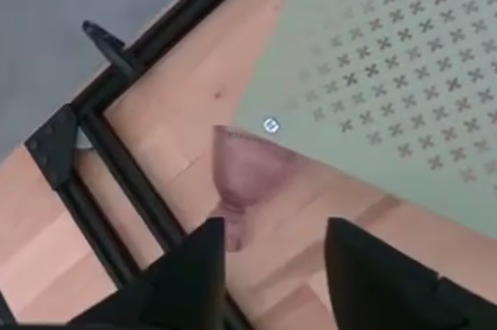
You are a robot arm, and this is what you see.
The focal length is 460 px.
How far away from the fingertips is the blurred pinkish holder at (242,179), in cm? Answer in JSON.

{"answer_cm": 29.2}

